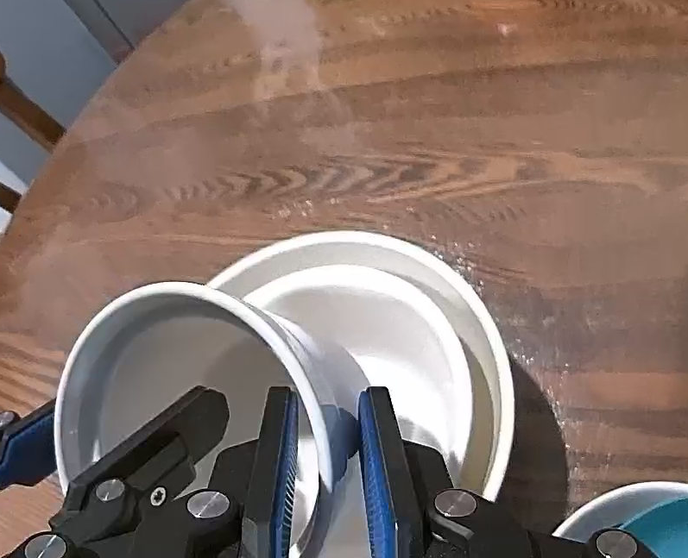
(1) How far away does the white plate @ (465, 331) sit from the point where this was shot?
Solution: Roughly 169 millimeters from the viewpoint.
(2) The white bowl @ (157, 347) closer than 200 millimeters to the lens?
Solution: yes
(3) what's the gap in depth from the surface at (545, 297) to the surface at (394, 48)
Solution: 130 millimeters behind.
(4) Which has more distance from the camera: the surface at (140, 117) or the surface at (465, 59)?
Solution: The more distant is the surface at (140, 117).
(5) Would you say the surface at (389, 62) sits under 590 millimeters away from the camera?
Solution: yes
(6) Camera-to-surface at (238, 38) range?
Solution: Depth: 445 millimeters.
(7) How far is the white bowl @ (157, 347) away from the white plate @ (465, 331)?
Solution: Roughly 95 millimeters in a straight line.
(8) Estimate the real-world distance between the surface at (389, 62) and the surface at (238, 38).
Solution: 180 millimeters or so.
